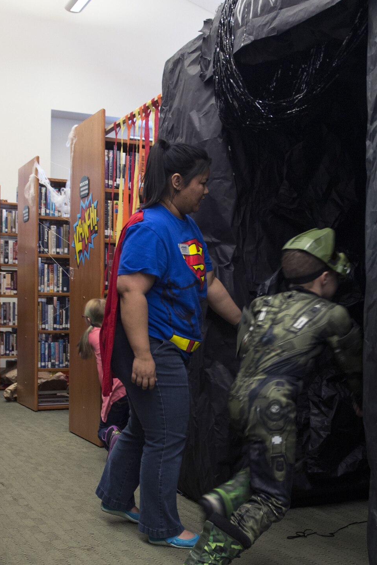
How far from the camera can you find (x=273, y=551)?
2.05 metres

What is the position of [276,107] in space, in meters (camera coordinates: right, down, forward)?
(0.28, -0.56, 2.08)

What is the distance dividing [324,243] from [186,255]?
1.41ft

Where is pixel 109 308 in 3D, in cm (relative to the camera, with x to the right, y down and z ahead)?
(-25, 8, 207)

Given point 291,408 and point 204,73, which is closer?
point 291,408

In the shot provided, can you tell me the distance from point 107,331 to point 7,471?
1271 millimetres

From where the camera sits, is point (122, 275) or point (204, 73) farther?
point (204, 73)

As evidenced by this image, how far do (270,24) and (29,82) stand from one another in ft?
18.0

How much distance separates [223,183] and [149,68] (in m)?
5.42

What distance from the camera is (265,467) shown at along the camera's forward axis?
1.74 meters

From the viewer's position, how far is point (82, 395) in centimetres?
374

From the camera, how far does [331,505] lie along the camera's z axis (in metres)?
2.53

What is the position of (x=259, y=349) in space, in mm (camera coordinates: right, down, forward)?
(200, 187, 1839)

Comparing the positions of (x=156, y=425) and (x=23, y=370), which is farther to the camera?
(x=23, y=370)

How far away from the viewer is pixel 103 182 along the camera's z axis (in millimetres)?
3493

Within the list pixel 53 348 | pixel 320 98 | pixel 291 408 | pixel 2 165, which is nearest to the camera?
pixel 291 408

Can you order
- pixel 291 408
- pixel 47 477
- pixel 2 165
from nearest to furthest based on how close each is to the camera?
pixel 291 408 → pixel 47 477 → pixel 2 165

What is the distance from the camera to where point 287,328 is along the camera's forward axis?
5.93ft

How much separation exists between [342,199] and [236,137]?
487 mm

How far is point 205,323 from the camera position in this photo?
2.38 m

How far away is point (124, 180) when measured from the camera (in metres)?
3.47

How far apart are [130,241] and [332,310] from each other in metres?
0.63

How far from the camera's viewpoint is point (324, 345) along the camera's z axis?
72.3 inches
